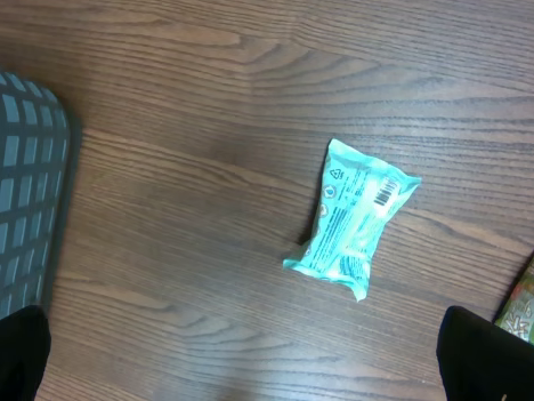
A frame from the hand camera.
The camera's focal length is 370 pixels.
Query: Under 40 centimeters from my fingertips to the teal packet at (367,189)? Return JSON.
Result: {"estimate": true}
